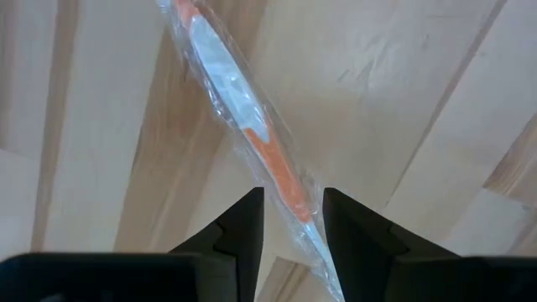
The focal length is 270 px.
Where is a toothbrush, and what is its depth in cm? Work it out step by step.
Location: (228, 80)
Opposite edges: (253, 147), (275, 134)
Size in the image = √((275 − 253)² + (147 − 134)²) = 26 px
Real size ≈ 1.2 cm
Depth = focal length × real size / size in the image = 270 × 1.2 / 26 = 12.5 cm
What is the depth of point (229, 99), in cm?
12.6
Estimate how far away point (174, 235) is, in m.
0.151
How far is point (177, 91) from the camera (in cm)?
12.5
